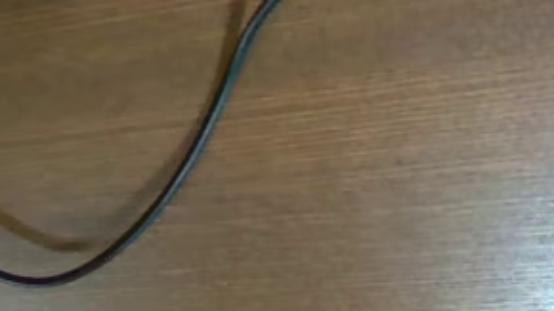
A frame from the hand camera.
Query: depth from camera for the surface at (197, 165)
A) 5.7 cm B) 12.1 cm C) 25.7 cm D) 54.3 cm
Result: C
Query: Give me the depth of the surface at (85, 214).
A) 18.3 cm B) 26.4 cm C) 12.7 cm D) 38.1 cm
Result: B
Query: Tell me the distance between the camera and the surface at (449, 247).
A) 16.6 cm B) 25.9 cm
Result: B
